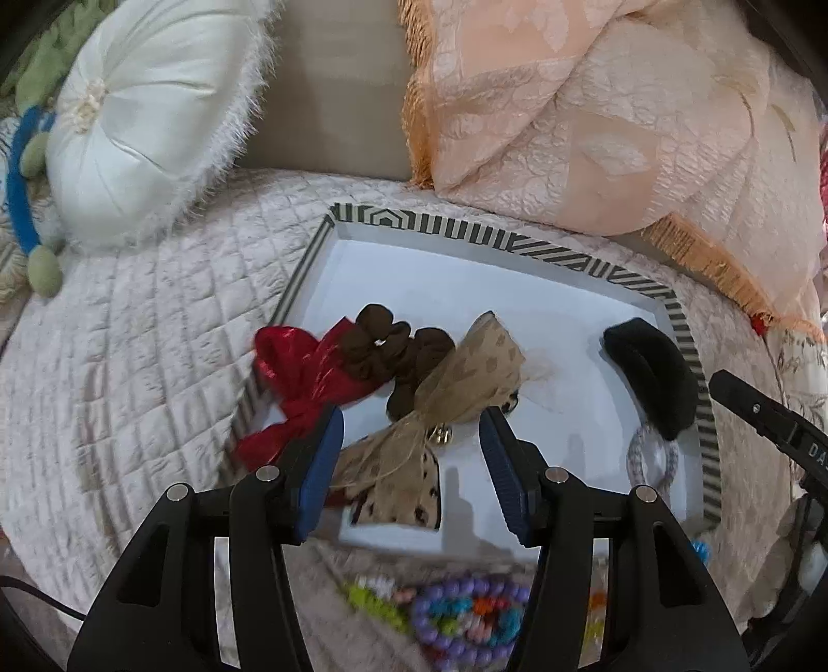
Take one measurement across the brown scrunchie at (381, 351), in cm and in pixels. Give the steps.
Physical span ≈ 4.9 cm
Edge pixels: (349, 329), (424, 379)
Apparent span = √((424 − 349)² + (379 − 329)²) = 90 px
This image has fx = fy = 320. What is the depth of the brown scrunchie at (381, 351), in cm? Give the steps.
Distance from the camera = focal length × physical span / apparent span = 320 × 4.9 / 90 = 17.4 cm
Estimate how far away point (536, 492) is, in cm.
7.0
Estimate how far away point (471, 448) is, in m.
0.18
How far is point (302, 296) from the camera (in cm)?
20.7
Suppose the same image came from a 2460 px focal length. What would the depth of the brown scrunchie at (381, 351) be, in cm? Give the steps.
Distance from the camera = focal length × physical span / apparent span = 2460 × 4.9 / 90 = 133.9 cm
